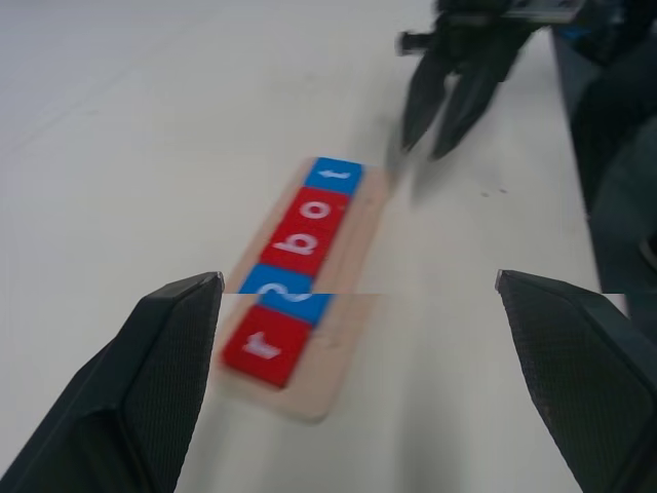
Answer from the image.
Operator: How far back from the lens is the surface at (x=466, y=121)? I need it in metres.
Robot: around 0.221 m
Operator: How far back from the lens is the surface at (x=375, y=447)? I need it in metres.
Robot: around 0.163 m
Operator: How far back from the lens is the surface at (x=273, y=446)? I need it in metres.
Robot: around 0.161 m
Operator: How far back from the lens is the surface at (x=273, y=408)? I need it in metres.
Robot: around 0.172 m
Operator: How far back from the lens is the surface at (x=469, y=30)? I need it in metres.
Robot: around 0.222 m
